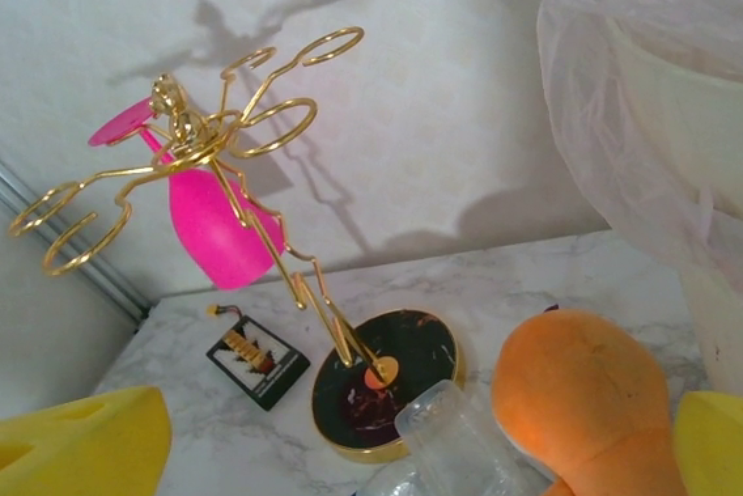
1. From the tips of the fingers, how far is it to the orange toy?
26.1 centimeters.
